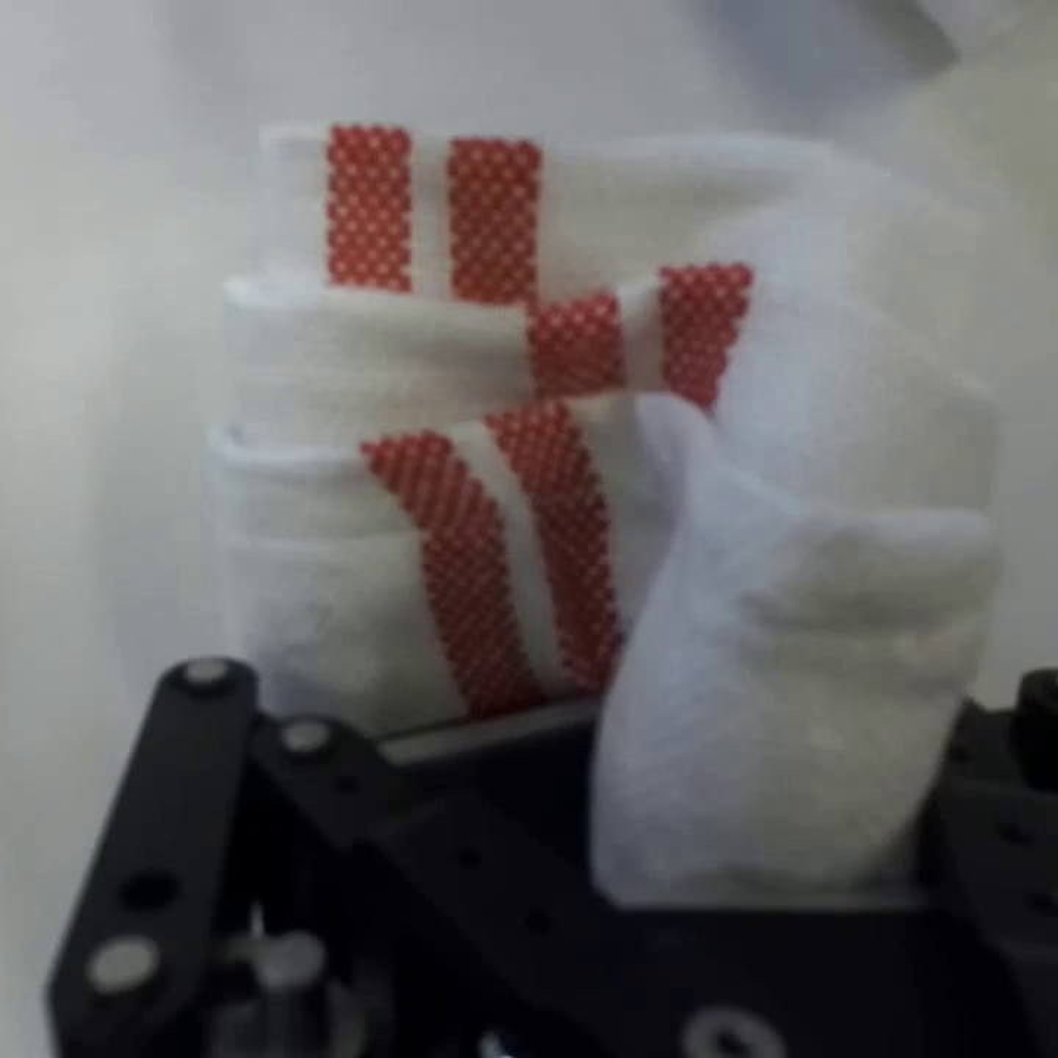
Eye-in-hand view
I need the width of the towel at pixel 607,435.
A: 0.042 m
B: 0.180 m
C: 0.020 m
D: 0.087 m
Answer: D
Report the depth value at the towel at pixel 607,435.
A: 0.130 m
B: 0.222 m
Answer: A
